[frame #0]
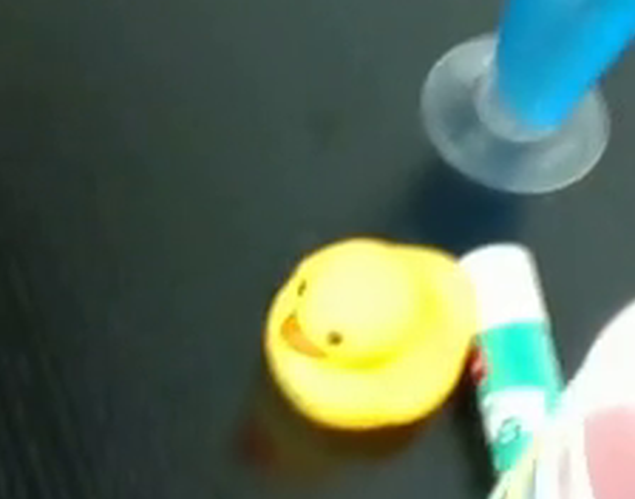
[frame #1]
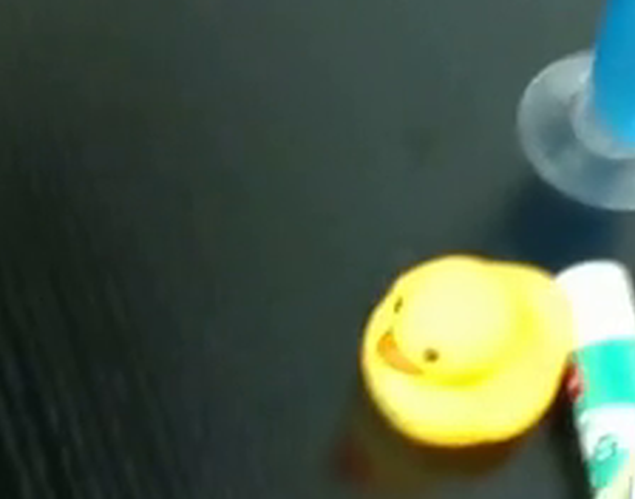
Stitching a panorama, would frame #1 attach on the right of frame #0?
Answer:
no
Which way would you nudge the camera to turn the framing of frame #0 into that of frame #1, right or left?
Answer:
left
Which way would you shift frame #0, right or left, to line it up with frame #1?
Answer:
right
